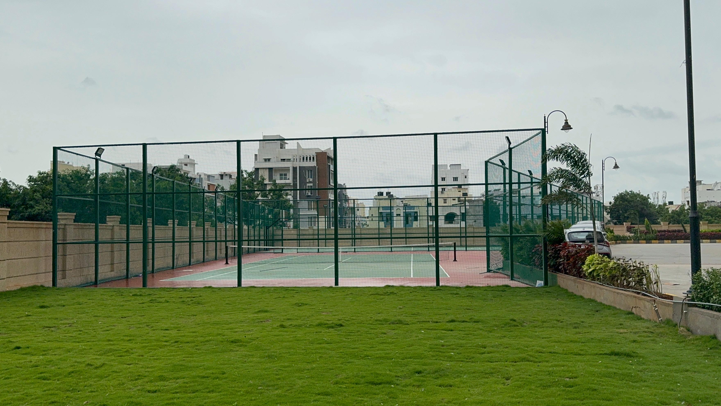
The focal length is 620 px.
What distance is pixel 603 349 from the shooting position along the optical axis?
7316 millimetres

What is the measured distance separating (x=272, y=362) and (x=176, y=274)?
13835mm

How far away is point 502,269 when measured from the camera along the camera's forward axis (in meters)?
17.4

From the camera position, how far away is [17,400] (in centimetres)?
560

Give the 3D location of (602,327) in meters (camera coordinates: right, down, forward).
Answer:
(3.49, 1.79, 8.90)

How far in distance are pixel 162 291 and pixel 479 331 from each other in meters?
8.77

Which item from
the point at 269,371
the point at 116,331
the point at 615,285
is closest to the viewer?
the point at 269,371

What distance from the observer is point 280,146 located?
1773 centimetres

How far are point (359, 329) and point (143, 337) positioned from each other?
301 centimetres

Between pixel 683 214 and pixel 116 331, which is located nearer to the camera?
pixel 116 331

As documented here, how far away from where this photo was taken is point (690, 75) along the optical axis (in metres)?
10.4

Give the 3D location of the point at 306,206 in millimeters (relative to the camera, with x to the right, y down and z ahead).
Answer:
(-2852, 168, 32625)

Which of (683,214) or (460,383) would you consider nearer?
(460,383)

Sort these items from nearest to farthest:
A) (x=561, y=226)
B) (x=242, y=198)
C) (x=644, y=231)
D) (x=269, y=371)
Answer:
(x=269, y=371) → (x=561, y=226) → (x=242, y=198) → (x=644, y=231)

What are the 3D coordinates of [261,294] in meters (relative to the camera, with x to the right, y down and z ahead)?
(-2.18, 2.01, 13.66)

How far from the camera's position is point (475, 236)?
14.9m

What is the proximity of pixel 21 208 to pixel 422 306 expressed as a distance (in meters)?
33.9

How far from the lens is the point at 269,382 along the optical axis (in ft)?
19.8

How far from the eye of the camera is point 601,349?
7293 millimetres

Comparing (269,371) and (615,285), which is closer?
(269,371)

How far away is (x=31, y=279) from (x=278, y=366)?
1130 centimetres

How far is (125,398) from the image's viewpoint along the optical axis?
5609mm

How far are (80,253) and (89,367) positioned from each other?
35.9 feet
